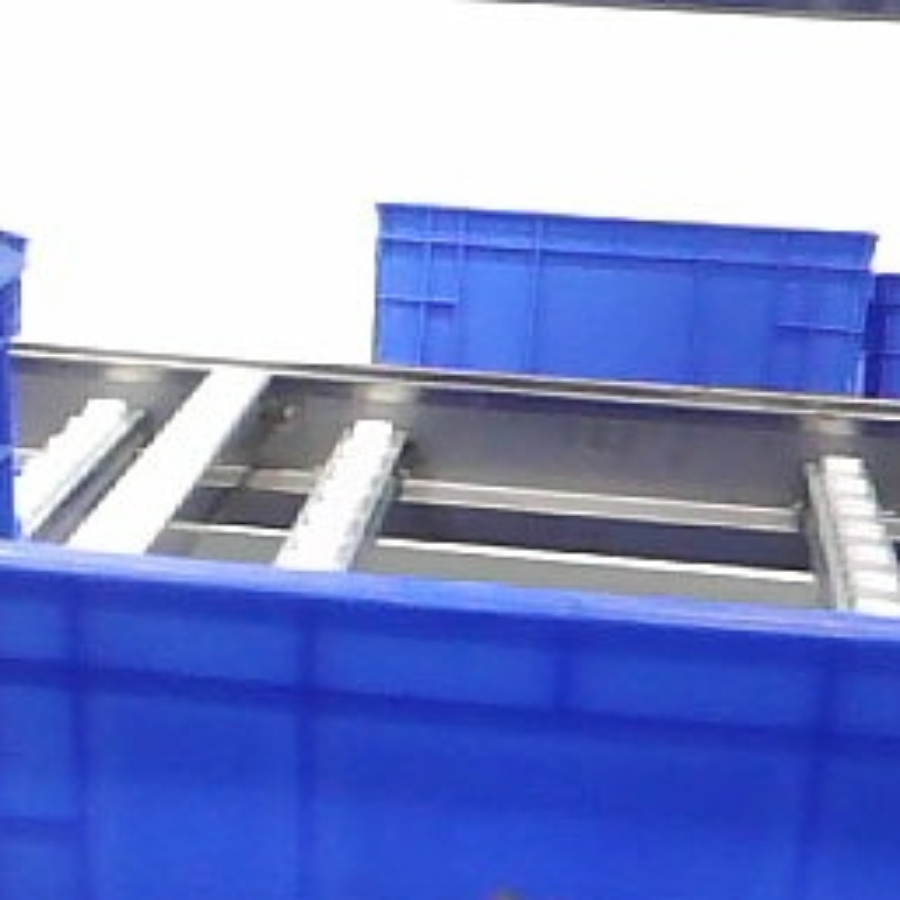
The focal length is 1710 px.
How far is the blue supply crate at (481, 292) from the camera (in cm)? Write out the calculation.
Real span: about 36.1 cm
Edge pixels: (379, 284), (865, 314)
Span in pixels = sqrt((865 - 379)^2 + (314 - 284)^2) = 487 px
Depth = focal length * real span / span in pixels = 1710 * 36.1 / 487 = 126.8 cm
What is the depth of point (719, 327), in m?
1.276
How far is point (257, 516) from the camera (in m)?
1.039
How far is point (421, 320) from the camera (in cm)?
129.4
